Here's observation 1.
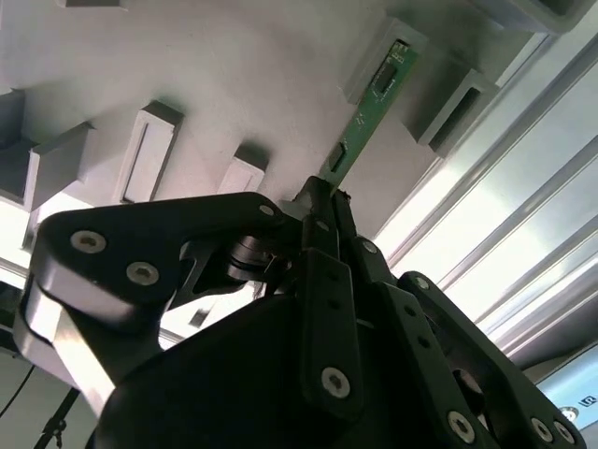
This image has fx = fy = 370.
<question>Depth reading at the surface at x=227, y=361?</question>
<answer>6.8 cm</answer>
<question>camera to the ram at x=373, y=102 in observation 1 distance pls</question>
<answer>15.1 cm</answer>
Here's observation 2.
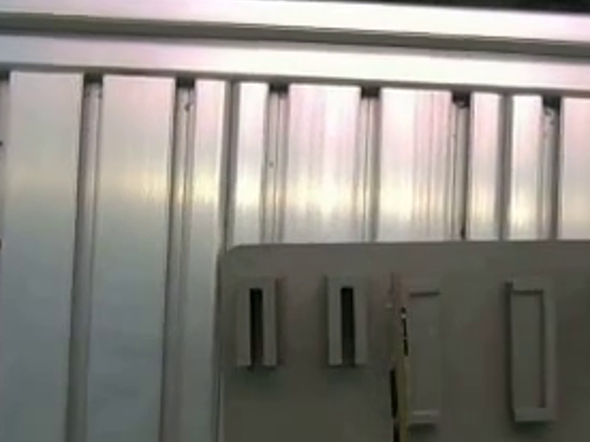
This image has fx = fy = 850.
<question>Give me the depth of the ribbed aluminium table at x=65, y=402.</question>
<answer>36.3 cm</answer>
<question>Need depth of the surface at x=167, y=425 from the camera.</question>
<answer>36.1 cm</answer>
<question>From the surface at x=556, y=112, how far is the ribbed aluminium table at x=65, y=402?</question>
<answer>24.9 cm</answer>
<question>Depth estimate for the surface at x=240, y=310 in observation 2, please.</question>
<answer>33.9 cm</answer>
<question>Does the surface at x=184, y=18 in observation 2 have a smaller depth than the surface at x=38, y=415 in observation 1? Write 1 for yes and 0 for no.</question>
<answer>1</answer>
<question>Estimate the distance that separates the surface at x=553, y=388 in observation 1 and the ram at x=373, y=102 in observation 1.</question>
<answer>21.5 cm</answer>
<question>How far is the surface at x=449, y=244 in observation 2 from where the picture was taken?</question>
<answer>35.7 cm</answer>
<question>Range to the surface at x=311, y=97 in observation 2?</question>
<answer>37.4 cm</answer>
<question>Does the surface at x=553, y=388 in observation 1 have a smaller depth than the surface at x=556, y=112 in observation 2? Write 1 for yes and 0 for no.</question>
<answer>1</answer>
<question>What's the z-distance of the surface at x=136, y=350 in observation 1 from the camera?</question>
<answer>7.0 cm</answer>
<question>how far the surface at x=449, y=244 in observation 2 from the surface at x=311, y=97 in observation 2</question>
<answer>8.8 cm</answer>
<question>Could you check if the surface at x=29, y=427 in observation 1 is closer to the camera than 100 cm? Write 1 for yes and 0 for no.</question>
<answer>0</answer>
